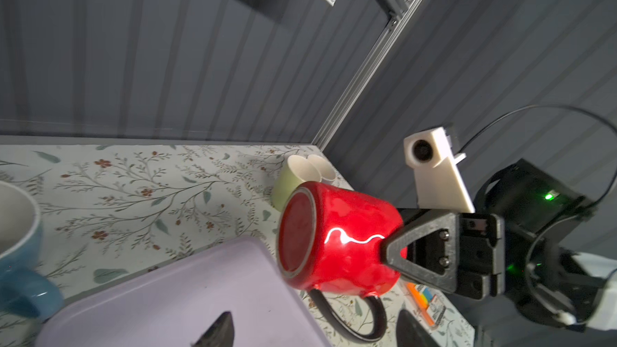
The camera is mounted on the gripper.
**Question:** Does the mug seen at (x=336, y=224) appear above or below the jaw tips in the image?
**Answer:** Above

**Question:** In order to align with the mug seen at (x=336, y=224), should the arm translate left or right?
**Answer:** Right

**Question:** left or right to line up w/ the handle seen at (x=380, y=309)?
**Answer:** Right

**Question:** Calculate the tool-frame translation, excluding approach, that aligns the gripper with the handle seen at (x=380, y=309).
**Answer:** 5.7 cm to the right / 8.3 cm down

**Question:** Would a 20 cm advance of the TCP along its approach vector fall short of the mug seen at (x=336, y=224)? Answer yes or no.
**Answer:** No

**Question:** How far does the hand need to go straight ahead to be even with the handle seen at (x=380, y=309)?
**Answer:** About 7.1 cm

